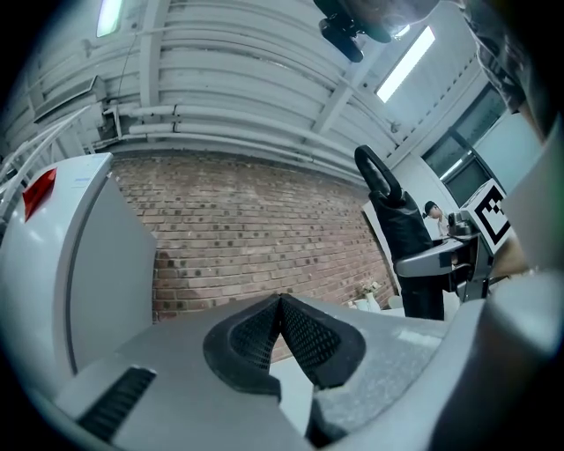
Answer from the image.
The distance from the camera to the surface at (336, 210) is 5 ft.
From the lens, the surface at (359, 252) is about 4 ft away.
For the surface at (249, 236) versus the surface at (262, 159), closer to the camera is the surface at (249, 236).
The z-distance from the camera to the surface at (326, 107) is 4 ft.
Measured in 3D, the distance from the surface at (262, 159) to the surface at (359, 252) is 5 ft.
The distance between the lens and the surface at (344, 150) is 5 ft.
